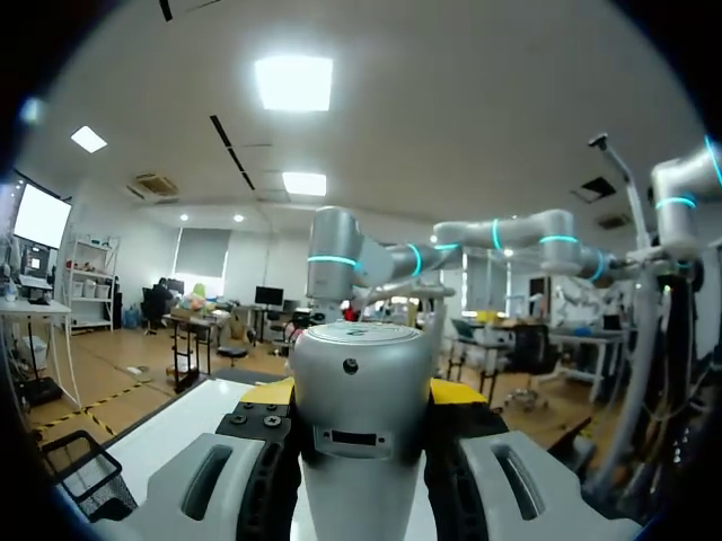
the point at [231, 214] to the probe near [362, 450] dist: 4.82 m.
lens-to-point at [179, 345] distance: 2.81 m.
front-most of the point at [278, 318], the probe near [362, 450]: The probe near [362, 450].
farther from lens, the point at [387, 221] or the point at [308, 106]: The point at [387, 221].
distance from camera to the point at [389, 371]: 0.07 m.
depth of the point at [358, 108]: 1.72 m.
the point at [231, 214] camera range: 3.94 m.
